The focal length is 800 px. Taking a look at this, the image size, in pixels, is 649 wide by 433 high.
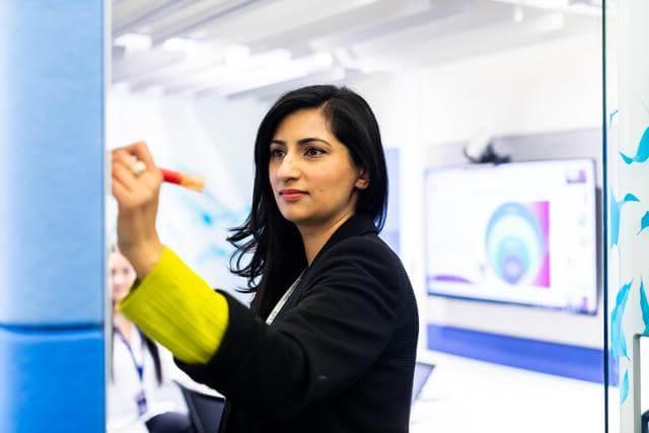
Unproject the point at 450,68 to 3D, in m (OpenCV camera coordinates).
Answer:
(0.83, -0.97, 5.22)

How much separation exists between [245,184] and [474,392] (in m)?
2.27

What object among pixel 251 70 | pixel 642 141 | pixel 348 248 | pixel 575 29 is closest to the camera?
pixel 348 248

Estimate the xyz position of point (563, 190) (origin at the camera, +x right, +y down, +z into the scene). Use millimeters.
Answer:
(1328, -147, 4434)

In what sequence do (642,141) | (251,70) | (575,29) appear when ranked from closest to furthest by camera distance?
(642,141) < (575,29) < (251,70)

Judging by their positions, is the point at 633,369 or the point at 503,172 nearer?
the point at 633,369

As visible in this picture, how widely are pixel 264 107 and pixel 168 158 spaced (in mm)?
747

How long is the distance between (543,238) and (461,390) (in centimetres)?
99

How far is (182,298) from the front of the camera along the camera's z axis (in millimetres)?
825

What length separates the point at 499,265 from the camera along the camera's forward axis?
4824 mm

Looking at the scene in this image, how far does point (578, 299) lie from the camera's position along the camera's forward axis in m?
4.37

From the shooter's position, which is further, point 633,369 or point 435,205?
point 435,205

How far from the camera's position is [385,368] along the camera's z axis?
104 cm

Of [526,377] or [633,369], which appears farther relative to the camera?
[526,377]

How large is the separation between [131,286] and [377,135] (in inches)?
18.5

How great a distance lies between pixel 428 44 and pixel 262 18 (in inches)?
44.3

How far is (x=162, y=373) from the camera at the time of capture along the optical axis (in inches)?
161

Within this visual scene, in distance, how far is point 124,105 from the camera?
5.07m

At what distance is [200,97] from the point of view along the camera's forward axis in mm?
5500

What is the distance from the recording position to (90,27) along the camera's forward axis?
2.92ft

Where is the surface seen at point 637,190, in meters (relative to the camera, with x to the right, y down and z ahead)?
(0.61, -0.05, 1.56)

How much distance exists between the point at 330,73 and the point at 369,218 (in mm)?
4137

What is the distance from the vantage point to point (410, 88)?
551 cm
